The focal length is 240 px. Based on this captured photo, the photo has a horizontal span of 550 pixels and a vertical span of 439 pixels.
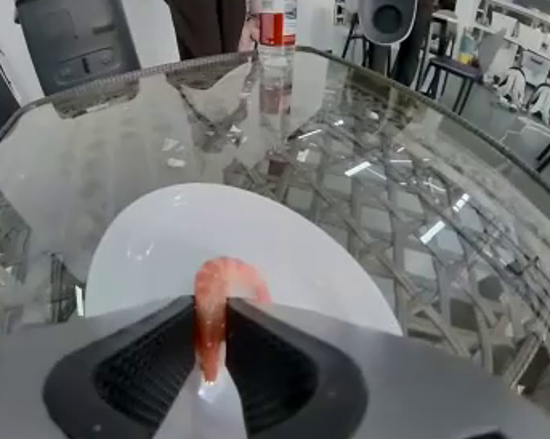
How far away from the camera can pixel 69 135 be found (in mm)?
212

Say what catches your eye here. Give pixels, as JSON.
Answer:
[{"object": "shrimp", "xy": [215, 300]}, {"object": "plate", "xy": [167, 237]}]

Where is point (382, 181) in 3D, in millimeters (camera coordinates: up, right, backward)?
(30, 93, -208)

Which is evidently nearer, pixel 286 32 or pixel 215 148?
pixel 215 148

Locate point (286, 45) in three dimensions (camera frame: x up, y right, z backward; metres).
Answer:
(0.262, 0.029, -0.318)

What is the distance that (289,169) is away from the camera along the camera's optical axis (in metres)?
0.208

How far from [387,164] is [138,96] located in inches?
12.78

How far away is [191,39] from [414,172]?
34.70 inches

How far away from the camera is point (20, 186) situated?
0.514 feet

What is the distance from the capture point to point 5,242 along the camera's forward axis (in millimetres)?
123

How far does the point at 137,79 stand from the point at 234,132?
0.811 ft

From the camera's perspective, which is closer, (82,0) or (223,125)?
(223,125)

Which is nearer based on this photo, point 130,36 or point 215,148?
point 215,148

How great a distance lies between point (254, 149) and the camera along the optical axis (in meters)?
0.221

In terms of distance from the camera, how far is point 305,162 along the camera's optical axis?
0.215 meters

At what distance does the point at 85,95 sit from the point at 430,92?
249.9 cm

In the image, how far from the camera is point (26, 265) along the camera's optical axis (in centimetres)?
11.9

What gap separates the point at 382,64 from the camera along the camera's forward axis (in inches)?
51.15
